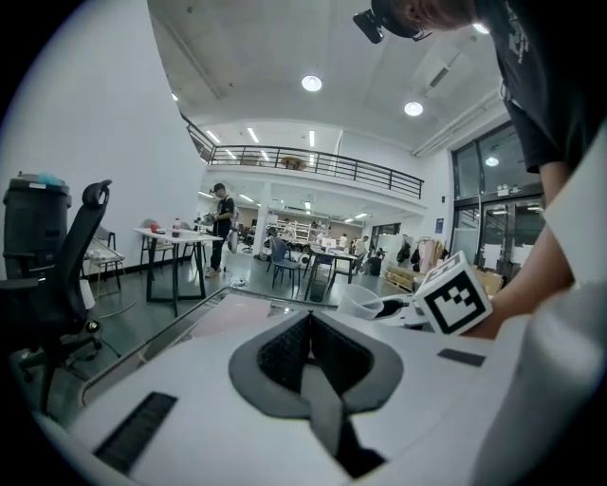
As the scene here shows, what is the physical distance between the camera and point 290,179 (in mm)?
4134

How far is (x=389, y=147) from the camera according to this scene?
4302 mm

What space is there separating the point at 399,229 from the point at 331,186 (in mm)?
3604

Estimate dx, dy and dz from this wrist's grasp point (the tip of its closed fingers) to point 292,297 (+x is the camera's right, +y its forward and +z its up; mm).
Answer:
(-200, 1907, -755)

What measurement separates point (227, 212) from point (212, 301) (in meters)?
2.137

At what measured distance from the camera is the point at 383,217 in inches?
221.81

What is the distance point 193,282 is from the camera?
173.4 cm

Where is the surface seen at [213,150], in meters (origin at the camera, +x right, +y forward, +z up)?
(-3.437, 4.283, 3.454)

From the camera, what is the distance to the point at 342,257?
6.513ft

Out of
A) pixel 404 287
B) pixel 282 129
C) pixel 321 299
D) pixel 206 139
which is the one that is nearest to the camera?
pixel 321 299

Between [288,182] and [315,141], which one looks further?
[315,141]

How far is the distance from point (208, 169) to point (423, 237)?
761.4 cm

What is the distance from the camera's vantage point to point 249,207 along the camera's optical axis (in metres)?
6.757

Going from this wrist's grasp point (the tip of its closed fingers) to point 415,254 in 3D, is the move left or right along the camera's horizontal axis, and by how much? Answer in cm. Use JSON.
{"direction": "right", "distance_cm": 351.0}

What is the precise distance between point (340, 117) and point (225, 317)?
234.95 inches

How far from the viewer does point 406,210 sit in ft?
13.399

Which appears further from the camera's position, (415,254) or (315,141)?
(315,141)

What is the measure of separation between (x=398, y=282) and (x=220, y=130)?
9604mm

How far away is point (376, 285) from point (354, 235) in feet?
8.965

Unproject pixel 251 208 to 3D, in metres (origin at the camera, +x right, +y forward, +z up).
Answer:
(-2.670, 6.753, 1.697)

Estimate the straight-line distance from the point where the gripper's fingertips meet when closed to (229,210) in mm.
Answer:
2532

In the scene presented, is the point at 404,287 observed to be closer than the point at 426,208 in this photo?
Yes

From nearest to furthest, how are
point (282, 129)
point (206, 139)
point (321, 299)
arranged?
point (321, 299) < point (206, 139) < point (282, 129)

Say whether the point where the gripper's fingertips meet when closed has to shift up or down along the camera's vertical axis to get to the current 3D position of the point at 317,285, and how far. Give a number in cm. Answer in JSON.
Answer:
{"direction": "down", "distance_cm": 56.8}

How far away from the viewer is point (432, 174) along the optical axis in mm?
3656

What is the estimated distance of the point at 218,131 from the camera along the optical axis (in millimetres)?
5434

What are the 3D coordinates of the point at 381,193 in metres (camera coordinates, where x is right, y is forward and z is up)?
(2.350, 4.005, 1.530)
